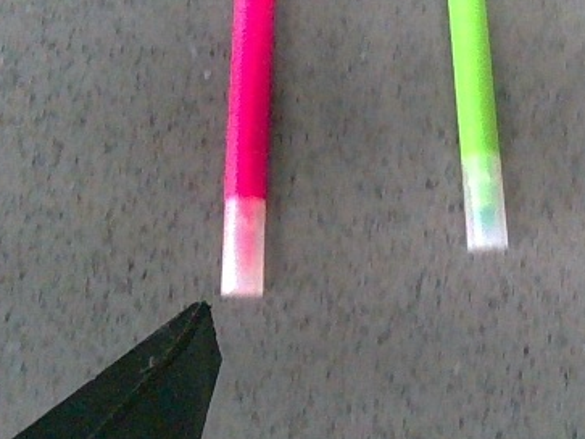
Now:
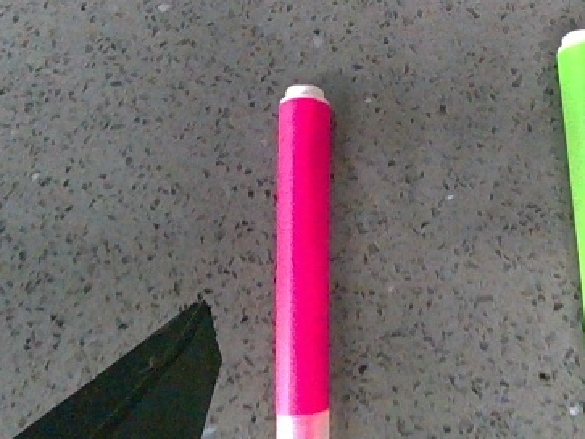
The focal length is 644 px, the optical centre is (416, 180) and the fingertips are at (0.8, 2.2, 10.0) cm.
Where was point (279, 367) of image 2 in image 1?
[227, 174]
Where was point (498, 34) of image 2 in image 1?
out of view
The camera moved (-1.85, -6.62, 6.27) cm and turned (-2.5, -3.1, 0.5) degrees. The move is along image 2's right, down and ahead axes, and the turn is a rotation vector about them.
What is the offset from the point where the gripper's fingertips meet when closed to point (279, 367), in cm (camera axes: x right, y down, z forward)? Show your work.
Same point in image 1: (227, 174)
Lens distortion: small
Corrected for the turn = (227, 174) rotated by (2.5, 3.1, -0.5) degrees = (264, 148)
Parallax in y = 148 - 367 = -219 px
Pixels from centre = 148 - 180 = -32 px
Depth = (focal length · move down - pixels from centre · move ahead) / parallax = (644 · (-6.62) - (-32) · 6.27) / (-219) = (-4263.28 - (-200.64)) / (-219) = -4062.64 / (-219) = 18.6 cm
Right of the camera = (x - centre x) · depth / focal length = (279 - 416) · 18.6 / 644 = -4.0 cm
Down from the camera = (y - centre y) · depth / focal length = (367 - 180) · 18.6 / 644 = 5.4 cm
From the fingertips = (right, down, depth) - fingertips = (-4.0, 5.4, 18.6) - (0.8, 2.2, 10.0) = (-4.8, 3.2, 8.6) cm
Between the fingers? no
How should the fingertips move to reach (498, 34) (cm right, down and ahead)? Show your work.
Same point in image 1: out of view, so can't triangulate
Estimated depth ≈ 20.7 cm
Right of the camera = (x - centre x) · depth / focal length = (498 - 416) · 20.7 / 644 = 2.6 cm
Down from the camera = (y - centre y) · depth / focal length = (34 - 180) · 20.7 / 644 = -4.7 cm
From the fingertips = (right, down, depth) - fingertips = (2.6, -4.7, 20.7) - (0.8, 2.2, 10.0) = (1.8, -6.9, 10.7) cm
Between the fingers? no
